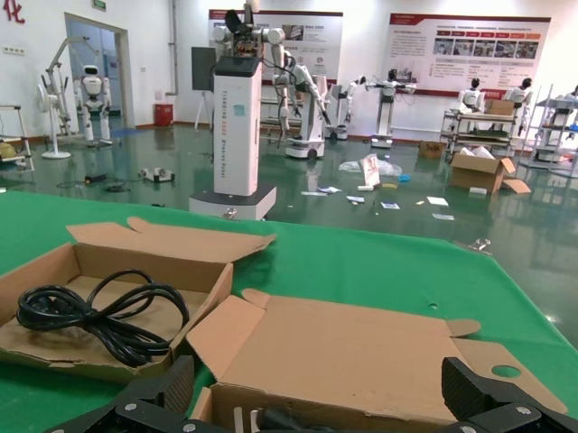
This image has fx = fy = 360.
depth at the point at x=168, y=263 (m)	0.507
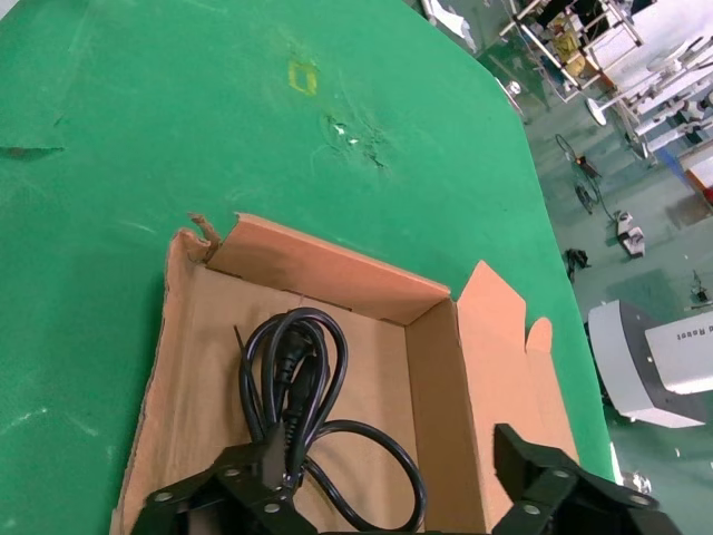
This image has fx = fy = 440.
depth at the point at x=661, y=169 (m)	5.500
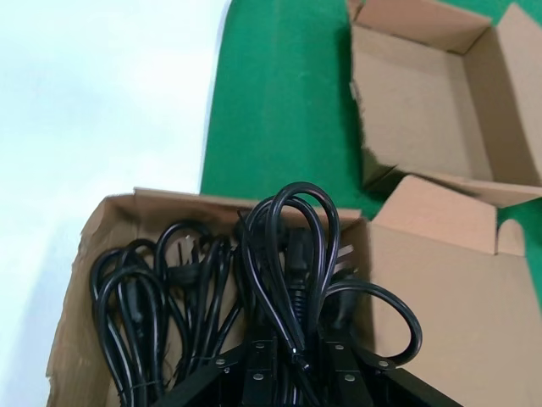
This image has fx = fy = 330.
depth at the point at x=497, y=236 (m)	0.354
